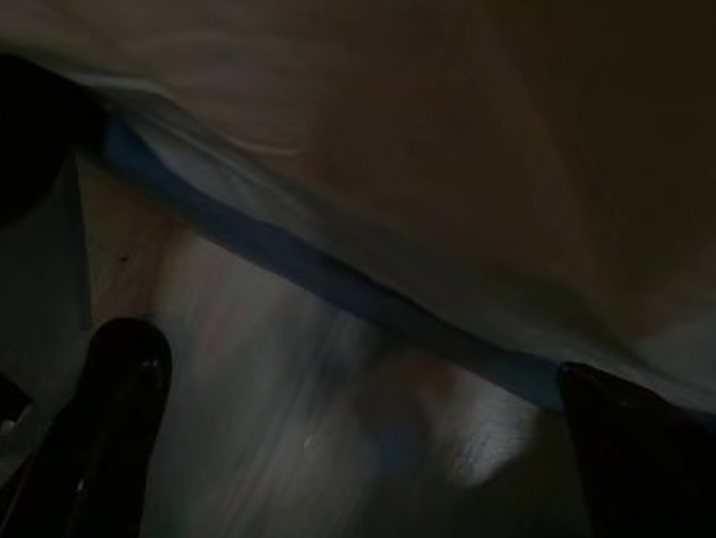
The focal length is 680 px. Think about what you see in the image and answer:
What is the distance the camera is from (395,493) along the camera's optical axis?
52.5 centimetres

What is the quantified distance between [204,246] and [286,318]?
9.1 cm

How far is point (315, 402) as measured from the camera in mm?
536

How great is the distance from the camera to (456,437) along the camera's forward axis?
522 mm

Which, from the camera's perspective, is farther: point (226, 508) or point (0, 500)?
point (226, 508)

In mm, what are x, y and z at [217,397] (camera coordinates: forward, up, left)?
(545, -105, 115)

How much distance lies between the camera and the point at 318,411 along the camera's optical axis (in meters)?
0.54

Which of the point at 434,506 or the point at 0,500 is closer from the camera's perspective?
the point at 0,500

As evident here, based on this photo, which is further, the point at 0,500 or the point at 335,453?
the point at 335,453

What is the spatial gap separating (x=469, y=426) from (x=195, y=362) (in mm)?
224

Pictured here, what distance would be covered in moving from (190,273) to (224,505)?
191mm

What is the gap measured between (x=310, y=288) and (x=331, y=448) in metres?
0.13

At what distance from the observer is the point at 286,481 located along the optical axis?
1.756 feet

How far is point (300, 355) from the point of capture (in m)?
0.54

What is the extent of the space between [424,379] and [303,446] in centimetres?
11.0

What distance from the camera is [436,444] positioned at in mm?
523

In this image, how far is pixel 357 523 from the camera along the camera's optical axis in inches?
20.65

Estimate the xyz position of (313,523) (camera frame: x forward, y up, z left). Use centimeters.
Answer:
(53.1, -20.2, 3.6)

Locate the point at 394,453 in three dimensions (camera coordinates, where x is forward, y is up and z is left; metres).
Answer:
(0.529, -0.144, -0.028)

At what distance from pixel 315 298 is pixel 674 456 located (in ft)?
1.49

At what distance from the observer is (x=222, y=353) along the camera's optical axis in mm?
547
